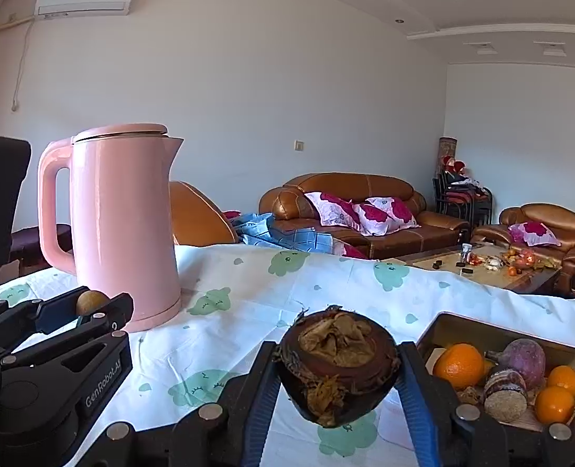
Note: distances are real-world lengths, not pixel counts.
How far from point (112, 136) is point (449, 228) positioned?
133.08 inches

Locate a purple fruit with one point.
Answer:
[521,359]

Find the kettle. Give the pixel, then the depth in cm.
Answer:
(122, 231), 32.0 cm

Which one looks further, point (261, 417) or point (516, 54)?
point (516, 54)

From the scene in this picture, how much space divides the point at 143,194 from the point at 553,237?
3.605m

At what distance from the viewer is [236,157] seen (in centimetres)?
268.2

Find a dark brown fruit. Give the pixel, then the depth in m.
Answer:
[339,371], 0.093 m

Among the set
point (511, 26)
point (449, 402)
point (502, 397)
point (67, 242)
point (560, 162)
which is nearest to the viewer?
point (449, 402)

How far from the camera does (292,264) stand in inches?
16.48

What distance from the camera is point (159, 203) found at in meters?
0.353

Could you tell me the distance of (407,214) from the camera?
3068 mm

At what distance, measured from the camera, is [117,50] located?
1.917 m

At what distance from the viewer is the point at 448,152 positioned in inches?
163.77

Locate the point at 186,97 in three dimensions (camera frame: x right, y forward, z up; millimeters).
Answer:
(-830, 2329, 1084)

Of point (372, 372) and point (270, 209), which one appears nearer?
point (372, 372)

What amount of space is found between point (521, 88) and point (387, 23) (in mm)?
1988

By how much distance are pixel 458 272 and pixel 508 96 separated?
347.3 centimetres

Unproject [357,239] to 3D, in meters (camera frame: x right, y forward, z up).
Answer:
(0.497, 2.255, -0.039)

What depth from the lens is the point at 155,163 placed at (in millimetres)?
335

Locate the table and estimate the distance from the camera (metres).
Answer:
(332, 283), 0.387 metres

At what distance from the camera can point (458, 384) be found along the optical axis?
0.213 metres
